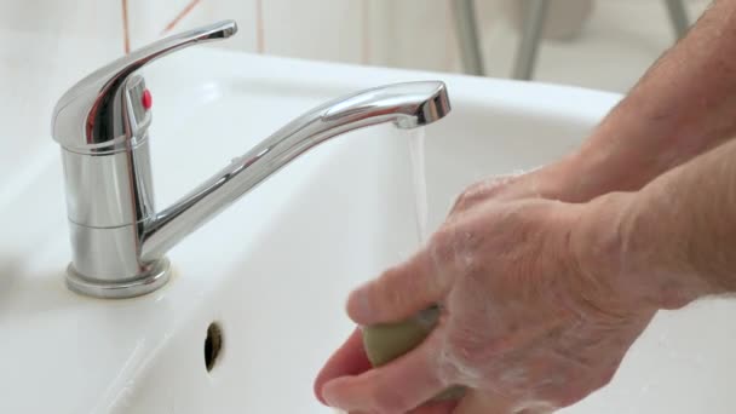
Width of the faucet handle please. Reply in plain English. Around 0.039 m across.
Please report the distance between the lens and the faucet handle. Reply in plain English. About 0.871 m.
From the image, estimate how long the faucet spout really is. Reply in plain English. About 0.170 m.
